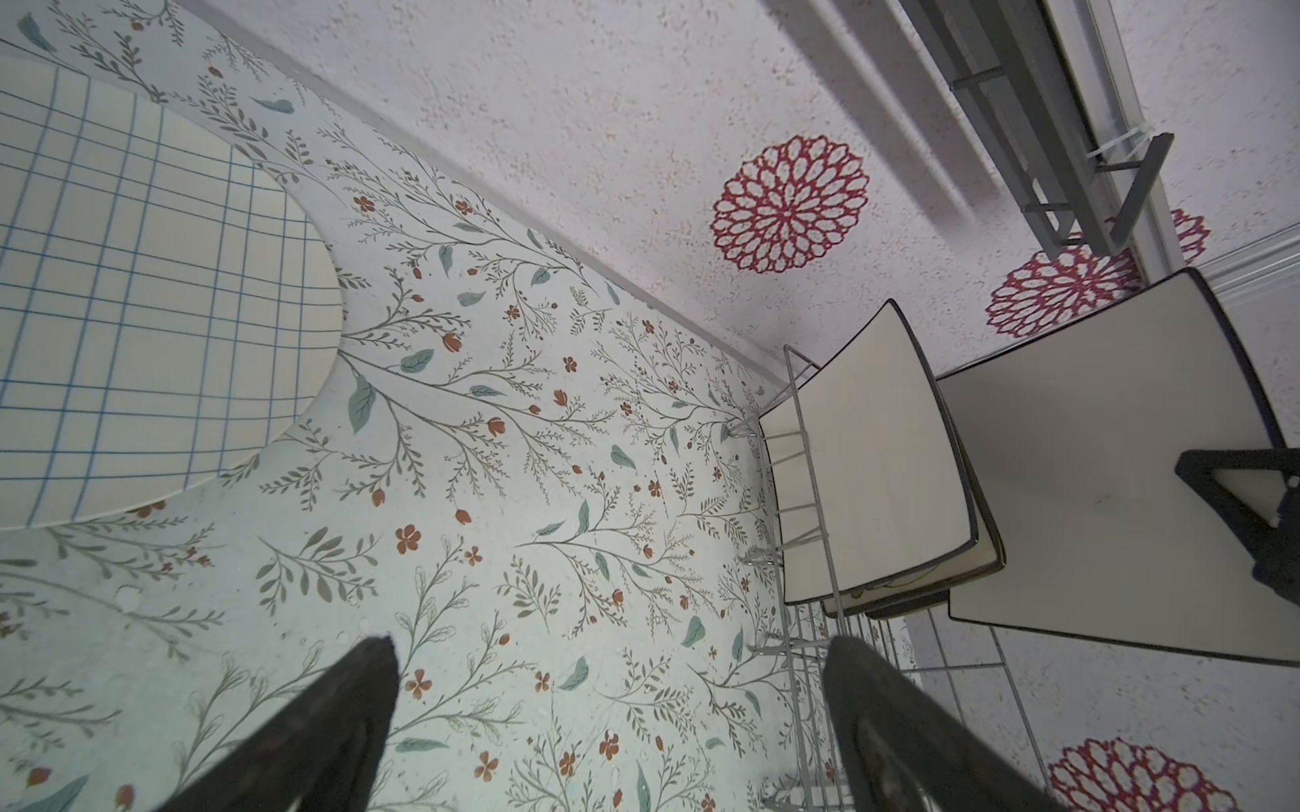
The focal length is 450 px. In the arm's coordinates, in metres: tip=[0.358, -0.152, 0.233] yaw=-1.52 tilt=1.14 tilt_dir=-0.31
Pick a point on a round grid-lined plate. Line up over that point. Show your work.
Round grid-lined plate: pixel (141, 317)
Spot straight below the gripper: (352, 691)
Offset right in the picture ≈ -0.154 m
Offset up in the picture ≈ 0.168 m
Picture right, in the arm's axes = (cos(yaw), sin(yaw)) = (cos(-1.52), sin(-1.52)) = (0.051, -0.999)
Picture up, in the arm's axes = (-sin(yaw), cos(yaw)) = (0.999, 0.051)
Move = offset right × picture right + offset up × picture up = -0.154 × (0.051, -0.999) + 0.168 × (0.999, 0.051) = (0.160, 0.162) m
Target = tip + move = (0.358, -0.152) + (0.160, 0.162) = (0.518, 0.010) m
Distance to move = √(0.160² + 0.162²) = 0.228 m
Lined up before moving (within 0.02 m)? 0.228 ≥ 0.02, so no
